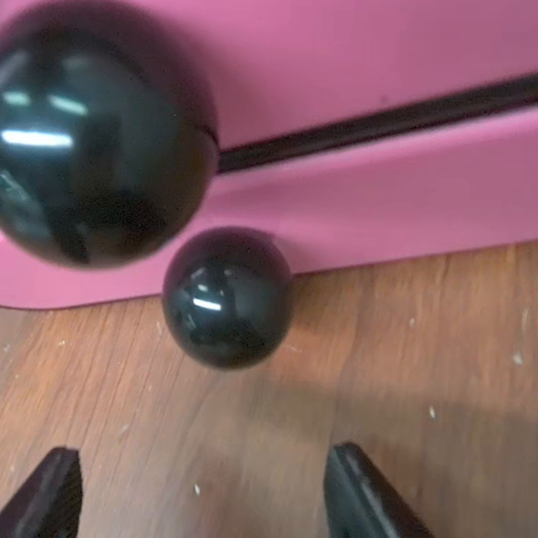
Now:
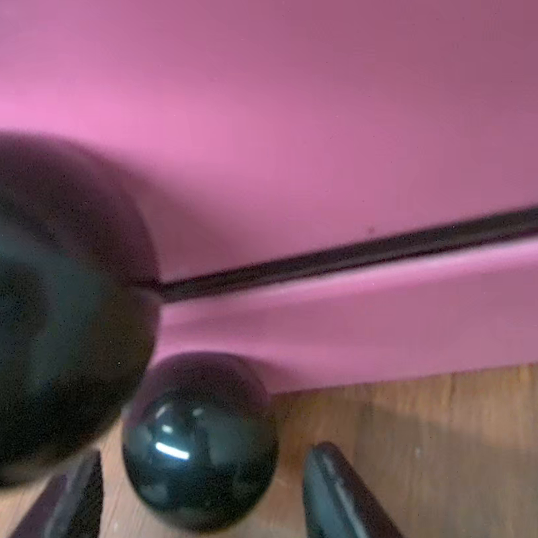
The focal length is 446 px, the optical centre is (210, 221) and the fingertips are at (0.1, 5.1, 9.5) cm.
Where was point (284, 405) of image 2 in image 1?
[301, 281]
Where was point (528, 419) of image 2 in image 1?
[510, 293]
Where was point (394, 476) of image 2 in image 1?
[390, 341]
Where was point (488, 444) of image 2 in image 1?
[473, 313]
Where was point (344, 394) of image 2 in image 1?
[350, 275]
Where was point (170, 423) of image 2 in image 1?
[204, 282]
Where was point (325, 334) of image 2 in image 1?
[338, 210]
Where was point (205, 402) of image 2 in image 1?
[234, 265]
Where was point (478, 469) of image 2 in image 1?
[463, 331]
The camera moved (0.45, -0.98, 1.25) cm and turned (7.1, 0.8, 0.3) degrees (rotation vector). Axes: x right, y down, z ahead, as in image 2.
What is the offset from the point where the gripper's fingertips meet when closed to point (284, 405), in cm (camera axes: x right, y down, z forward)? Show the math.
In image 1: (301, 281)
Lens distortion: small, but non-square pixels can throw off triangulation
Depth ≈ 11.3 cm
Right of the camera ≈ 1.9 cm
Down from the camera ≈ 4.4 cm
Offset = (right, down, depth) - fingertips = (1.9, 4.4, 11.3) - (0.1, 5.1, 9.5) = (1.8, -0.7, 1.8) cm
Would closing now pinch that exact spot? no
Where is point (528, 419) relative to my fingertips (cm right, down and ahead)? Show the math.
In image 1: (510, 293)
Lens distortion: small, but non-square pixels can throw off triangulation
Depth ≈ 9.4 cm
Right of the camera ≈ 6.7 cm
Down from the camera ≈ 3.9 cm
Offset = (right, down, depth) - fingertips = (6.7, 3.9, 9.4) - (0.1, 5.1, 9.5) = (6.6, -1.2, -0.1) cm
Would closing now pinch that exact spot? no
